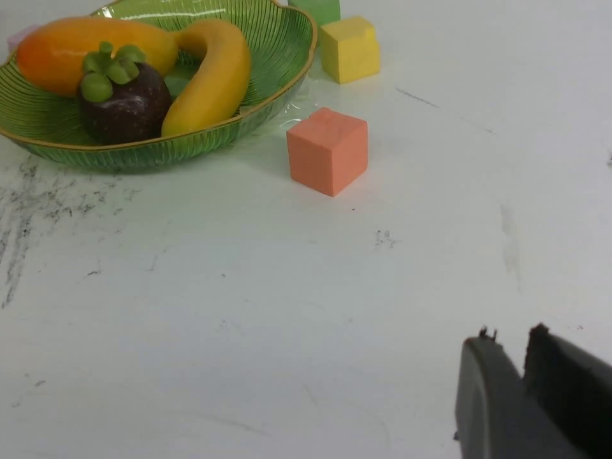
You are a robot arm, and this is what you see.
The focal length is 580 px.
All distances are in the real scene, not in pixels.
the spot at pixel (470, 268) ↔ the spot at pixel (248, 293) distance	11.4 centimeters
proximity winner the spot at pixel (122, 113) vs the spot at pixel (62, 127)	The spot at pixel (122, 113)
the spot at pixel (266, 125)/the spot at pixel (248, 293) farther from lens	The spot at pixel (266, 125)
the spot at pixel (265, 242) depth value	32.6 centimeters
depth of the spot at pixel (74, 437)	24.4 centimeters
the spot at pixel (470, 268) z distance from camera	29.8 centimeters
